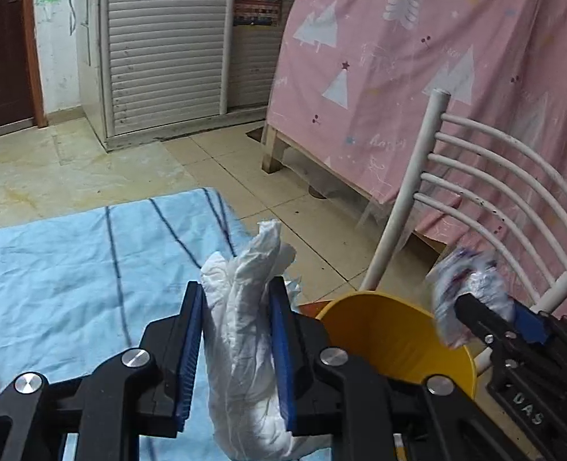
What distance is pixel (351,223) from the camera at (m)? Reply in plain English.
Measured from the camera, pixel (351,223) is 1.609m away.
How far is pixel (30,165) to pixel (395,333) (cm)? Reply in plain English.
The distance separating pixel (30,165) and pixel (395,333) is roughly 191.2cm.
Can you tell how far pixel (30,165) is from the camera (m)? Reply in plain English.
Pixel (30,165) is at a depth of 1.522m.
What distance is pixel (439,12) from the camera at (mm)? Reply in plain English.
In this image, the depth of pixel (439,12) is roughly 979mm.
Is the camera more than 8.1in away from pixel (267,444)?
No.
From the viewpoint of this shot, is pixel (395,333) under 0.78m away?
Yes.
